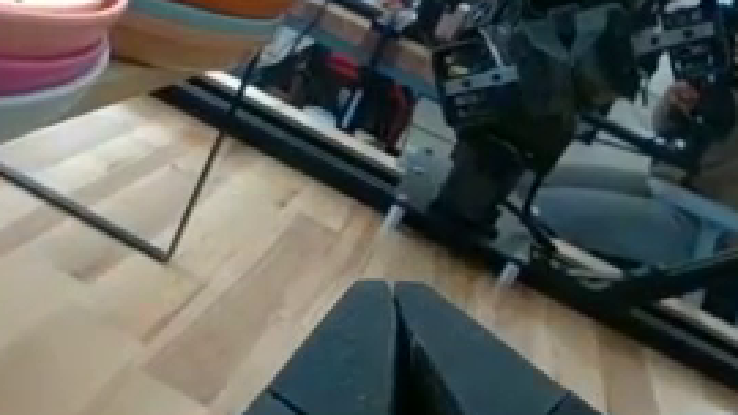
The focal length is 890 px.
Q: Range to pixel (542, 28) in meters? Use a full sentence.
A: The estimated depth of pixel (542, 28) from the camera is 0.596 m.
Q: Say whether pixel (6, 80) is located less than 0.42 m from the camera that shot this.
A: yes
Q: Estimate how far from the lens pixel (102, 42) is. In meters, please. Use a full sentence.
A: The estimated depth of pixel (102, 42) from the camera is 0.204 m.
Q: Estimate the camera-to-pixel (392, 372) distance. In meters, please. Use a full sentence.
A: From where the picture was taken, pixel (392, 372) is about 0.080 m away.
